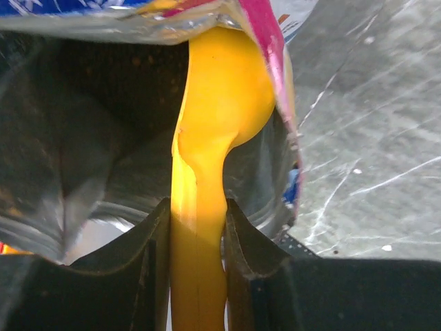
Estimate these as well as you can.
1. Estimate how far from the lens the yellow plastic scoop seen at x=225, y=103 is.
120 millimetres.
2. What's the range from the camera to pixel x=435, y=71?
286 millimetres.
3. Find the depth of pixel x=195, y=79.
118 millimetres.
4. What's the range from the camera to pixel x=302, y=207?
404 millimetres.
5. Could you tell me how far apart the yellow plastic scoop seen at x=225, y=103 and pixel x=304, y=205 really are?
313 millimetres.
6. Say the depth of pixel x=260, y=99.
124 millimetres.
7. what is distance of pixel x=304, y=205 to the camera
402 millimetres.
